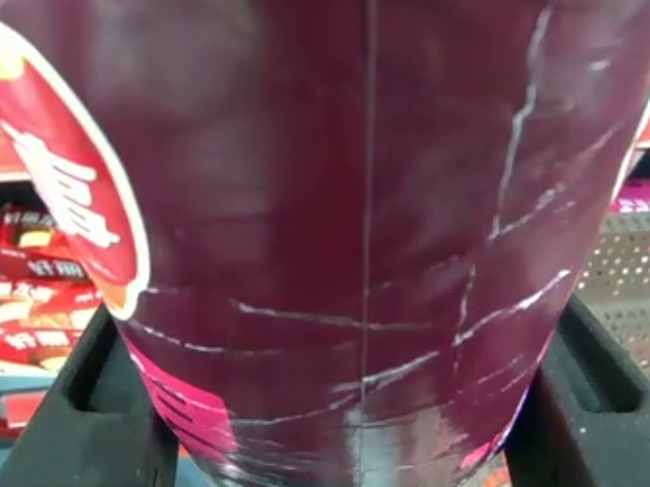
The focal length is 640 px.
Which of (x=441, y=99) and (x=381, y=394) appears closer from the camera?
(x=441, y=99)

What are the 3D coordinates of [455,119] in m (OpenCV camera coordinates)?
(0.009, -0.009, 0.045)

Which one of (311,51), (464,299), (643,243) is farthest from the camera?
(643,243)

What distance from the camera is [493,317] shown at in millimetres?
64

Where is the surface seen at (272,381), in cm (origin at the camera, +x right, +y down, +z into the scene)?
(-0.6, 1.4, 6.7)

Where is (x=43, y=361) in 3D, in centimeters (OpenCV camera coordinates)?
(-30.4, 12.8, 67.2)

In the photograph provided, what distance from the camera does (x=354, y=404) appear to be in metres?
0.070

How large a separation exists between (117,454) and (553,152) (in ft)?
0.198

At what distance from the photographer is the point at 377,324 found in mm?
61

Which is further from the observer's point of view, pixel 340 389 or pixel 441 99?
pixel 340 389

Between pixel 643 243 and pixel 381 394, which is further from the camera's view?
pixel 643 243

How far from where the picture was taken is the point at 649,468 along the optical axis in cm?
7.5

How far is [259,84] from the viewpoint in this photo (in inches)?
1.64

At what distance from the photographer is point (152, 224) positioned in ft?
0.171

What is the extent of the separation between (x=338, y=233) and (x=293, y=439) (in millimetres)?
34

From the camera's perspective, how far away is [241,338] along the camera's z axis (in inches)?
2.44

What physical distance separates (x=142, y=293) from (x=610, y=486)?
55mm

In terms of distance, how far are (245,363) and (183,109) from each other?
3.1 cm

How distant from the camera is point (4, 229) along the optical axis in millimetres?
653

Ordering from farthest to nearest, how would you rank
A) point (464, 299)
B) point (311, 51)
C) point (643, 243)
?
point (643, 243), point (464, 299), point (311, 51)

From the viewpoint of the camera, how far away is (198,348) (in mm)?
64
